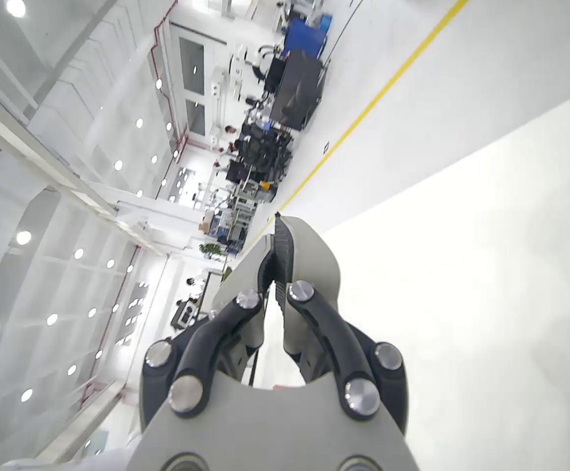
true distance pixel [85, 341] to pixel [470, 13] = 775 centimeters
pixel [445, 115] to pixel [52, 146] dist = 518 centimeters
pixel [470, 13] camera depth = 107 centimeters
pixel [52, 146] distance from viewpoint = 346 centimeters
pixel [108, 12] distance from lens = 366 centimeters
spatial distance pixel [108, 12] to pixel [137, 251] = 538 centimeters
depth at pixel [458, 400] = 19 centimeters
